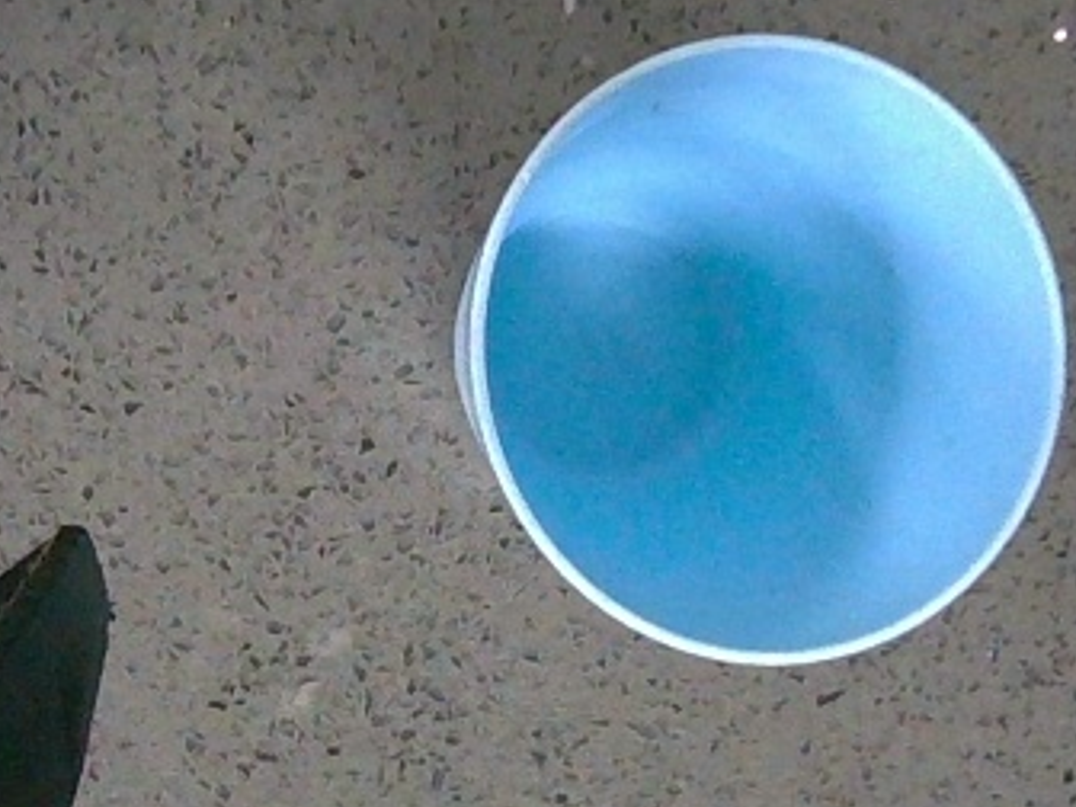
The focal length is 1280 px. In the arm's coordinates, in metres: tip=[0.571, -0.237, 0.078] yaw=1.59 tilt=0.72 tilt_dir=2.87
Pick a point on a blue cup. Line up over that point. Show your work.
Blue cup: pixel (763, 334)
Going straight down, the gripper lands at: (341, 545)
Offset right in the picture: about 0.071 m
Offset up in the picture: about 0.039 m
Picture right, in the arm's axes = (cos(yaw), sin(yaw)) = (cos(1.59), sin(1.59)) = (-0.019, 1.000)
Picture up, in the arm's axes = (-sin(yaw), cos(yaw)) = (-1.000, -0.019)
Move = offset right * picture right + offset up * picture up = 0.071 * (-0.019, 1.000) + 0.039 * (-1.000, -0.019) = (-0.040, 0.070) m
Target = tip + move = (0.571, -0.237) + (-0.040, 0.070) = (0.531, -0.167) m
Distance to move = sqrt((-0.040)^2 + 0.070^2) = 0.081 m
Lined up to begin with (within 0.02 m)? 0.081 >= 0.02, so no
